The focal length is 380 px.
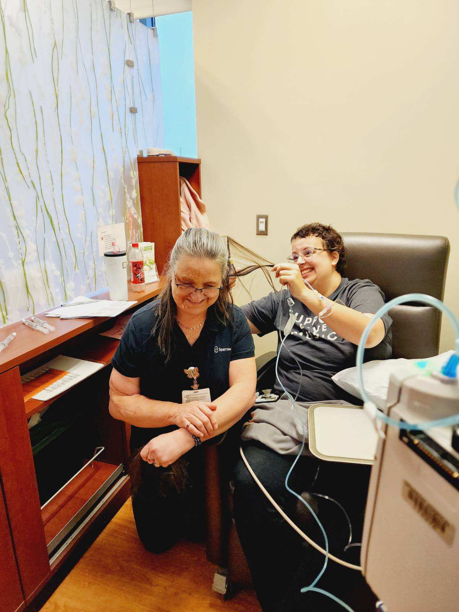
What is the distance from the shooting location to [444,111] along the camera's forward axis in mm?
1804

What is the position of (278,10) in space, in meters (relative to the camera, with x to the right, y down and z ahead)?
(0.24, -1.47, 1.90)

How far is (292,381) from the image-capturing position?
1519 mm

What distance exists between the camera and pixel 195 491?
57.6 inches

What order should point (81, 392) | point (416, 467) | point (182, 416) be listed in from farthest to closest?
point (81, 392), point (182, 416), point (416, 467)

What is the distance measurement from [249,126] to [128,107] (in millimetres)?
644

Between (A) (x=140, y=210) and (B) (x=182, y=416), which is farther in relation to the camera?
(A) (x=140, y=210)

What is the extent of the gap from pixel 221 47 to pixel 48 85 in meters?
1.04

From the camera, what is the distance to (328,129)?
1.98m

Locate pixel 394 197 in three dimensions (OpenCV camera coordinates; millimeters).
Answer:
(849, -558, 1969)

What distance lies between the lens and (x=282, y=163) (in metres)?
2.10

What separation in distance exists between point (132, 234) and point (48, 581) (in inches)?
60.8

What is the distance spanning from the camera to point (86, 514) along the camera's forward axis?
158 centimetres

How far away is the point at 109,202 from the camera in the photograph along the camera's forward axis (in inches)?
72.9

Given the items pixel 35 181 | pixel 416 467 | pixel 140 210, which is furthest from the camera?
pixel 140 210

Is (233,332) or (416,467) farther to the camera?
(233,332)

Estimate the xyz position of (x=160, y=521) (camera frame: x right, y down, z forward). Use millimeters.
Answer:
(-257, 808, 1436)

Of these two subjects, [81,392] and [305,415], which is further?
[81,392]

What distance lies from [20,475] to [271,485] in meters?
0.78

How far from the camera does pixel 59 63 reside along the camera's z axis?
1.49 m

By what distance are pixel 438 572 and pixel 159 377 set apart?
982 millimetres

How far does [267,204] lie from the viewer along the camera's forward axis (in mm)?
2186

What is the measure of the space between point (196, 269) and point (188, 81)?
1661mm
